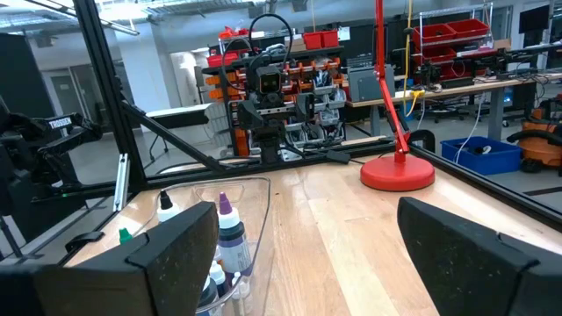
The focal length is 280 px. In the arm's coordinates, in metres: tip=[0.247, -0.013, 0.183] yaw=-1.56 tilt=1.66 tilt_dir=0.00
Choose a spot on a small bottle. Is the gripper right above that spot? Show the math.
Small bottle: pixel (169, 207)
Going straight down, the gripper lands: below the picture
Error right in the picture ≈ -0.177 m
Error up in the picture ≈ 0.244 m
Picture right, in the arm's axes = (cos(yaw), sin(yaw)) = (cos(-1.56), sin(-1.56)) = (0.011, -1.000)
Picture up, in the arm's axes = (-sin(yaw), cos(yaw)) = (1.000, 0.011)
Move = error right × picture right + error up × picture up = -0.177 × (0.011, -1.000) + 0.244 × (1.000, 0.011) = (0.242, 0.180) m
New position = tip + move = (0.247, -0.013) + (0.242, 0.180) = (0.489, 0.167) m
Length of the move = √(0.242² + 0.180²) = 0.302 m
Lined up (within 0.02 m)? 0.302 ≥ 0.02, so no
